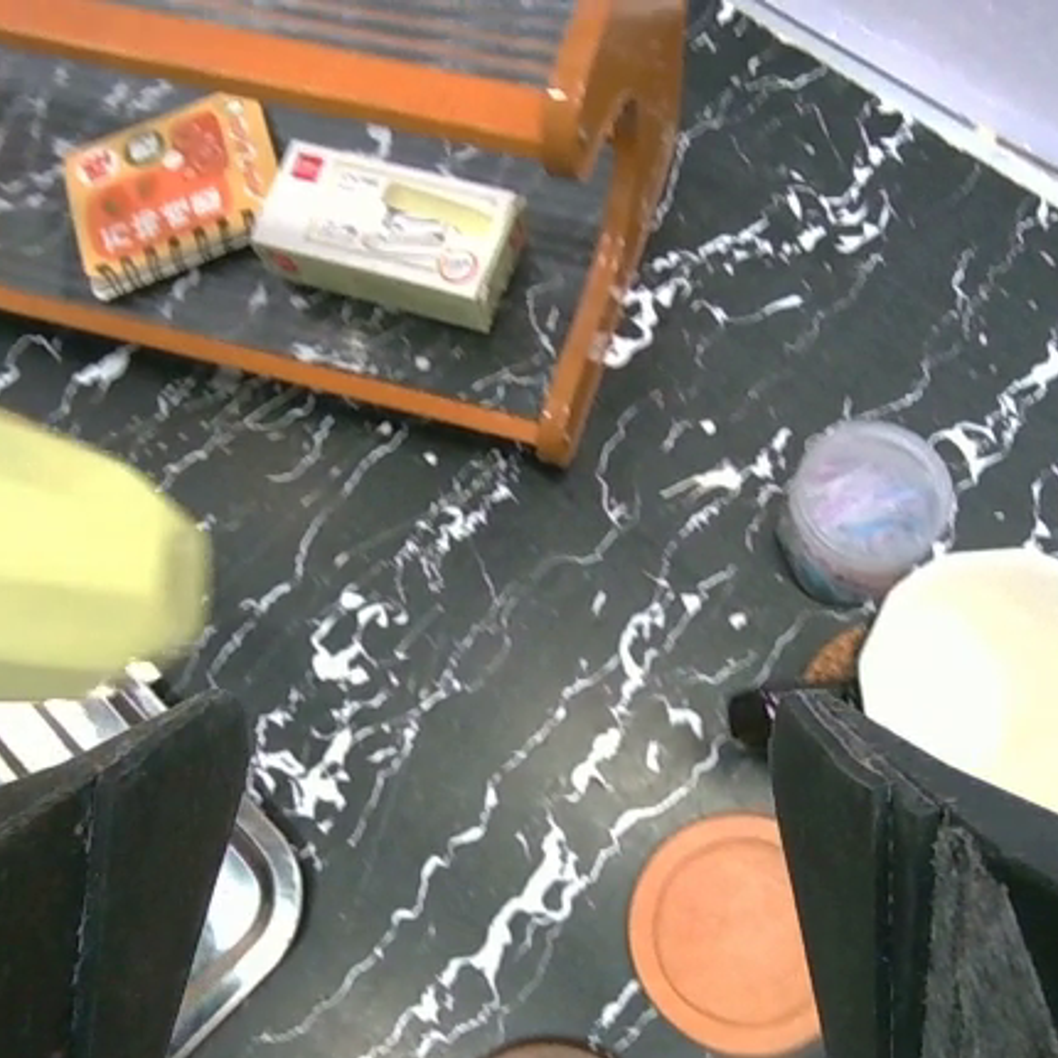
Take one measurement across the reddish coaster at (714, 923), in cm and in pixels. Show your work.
Physical span ≈ 8.6 cm
Opposite edges: (690, 825), (740, 1055)
Span in pixels = sqrt((740 - 690)^2 + (1055 - 825)^2) = 235 px
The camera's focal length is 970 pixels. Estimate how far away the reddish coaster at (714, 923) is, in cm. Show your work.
Distance = focal length * physical span / span in pixels = 970 * 8.6 / 235 = 35.5 cm
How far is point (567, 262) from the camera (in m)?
0.464
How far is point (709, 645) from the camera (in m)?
0.409
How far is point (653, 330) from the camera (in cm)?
45.2
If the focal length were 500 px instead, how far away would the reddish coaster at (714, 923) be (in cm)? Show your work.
Distance = focal length * physical span / span in pixels = 500 * 8.6 / 235 = 18.3 cm
